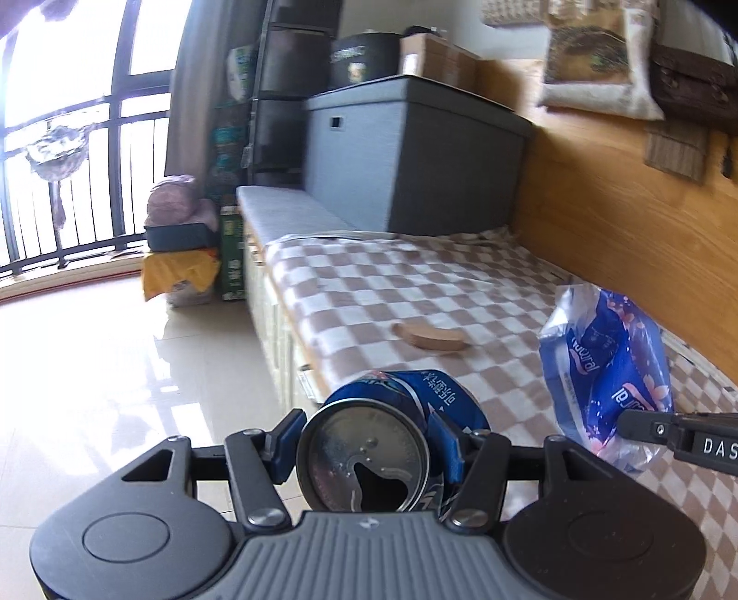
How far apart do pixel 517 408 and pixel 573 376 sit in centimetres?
13.1

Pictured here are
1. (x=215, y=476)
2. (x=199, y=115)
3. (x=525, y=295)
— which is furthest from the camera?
(x=199, y=115)

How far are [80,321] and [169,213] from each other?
28.18 inches

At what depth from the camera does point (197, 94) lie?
1.25 m

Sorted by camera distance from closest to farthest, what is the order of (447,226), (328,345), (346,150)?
(328,345) → (447,226) → (346,150)

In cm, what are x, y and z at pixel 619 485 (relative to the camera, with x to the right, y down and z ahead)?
(5.9, 3.5, 5.9)

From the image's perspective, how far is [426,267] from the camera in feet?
2.03

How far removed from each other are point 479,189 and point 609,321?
631mm

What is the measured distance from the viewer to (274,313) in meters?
0.81

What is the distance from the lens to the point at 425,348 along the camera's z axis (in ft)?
1.28

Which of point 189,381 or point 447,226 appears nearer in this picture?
point 447,226

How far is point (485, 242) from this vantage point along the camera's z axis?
2.531 ft

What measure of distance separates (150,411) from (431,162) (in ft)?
3.43

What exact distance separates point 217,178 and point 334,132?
3.025 feet

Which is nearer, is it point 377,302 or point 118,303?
point 377,302

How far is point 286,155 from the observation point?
117.6 cm

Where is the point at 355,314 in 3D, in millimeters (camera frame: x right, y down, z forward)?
(-16, -27, 429)

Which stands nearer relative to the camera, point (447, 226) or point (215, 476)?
point (215, 476)

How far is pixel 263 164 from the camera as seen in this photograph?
1.17 meters

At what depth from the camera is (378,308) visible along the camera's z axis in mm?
456

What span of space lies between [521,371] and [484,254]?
16.69 inches

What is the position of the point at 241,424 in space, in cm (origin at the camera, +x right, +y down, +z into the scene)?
(-37.3, 26.0, 94.2)

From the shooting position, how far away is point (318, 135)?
3.175 feet
